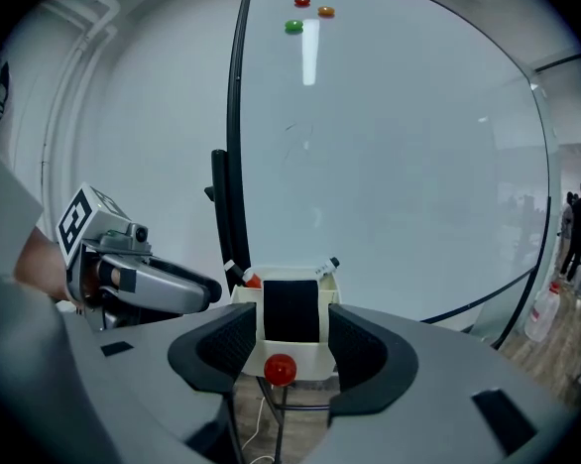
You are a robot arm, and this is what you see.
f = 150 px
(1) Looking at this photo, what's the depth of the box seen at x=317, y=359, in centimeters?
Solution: 11.5 centimeters.
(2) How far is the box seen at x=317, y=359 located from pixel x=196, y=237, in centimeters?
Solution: 23.6 centimeters.
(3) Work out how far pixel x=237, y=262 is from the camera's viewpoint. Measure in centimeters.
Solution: 20.9 centimeters.
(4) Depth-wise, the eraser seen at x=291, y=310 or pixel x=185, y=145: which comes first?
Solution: The eraser seen at x=291, y=310.
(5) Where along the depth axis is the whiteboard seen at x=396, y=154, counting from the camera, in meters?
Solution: 0.162 meters.
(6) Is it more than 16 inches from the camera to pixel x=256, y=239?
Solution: No.
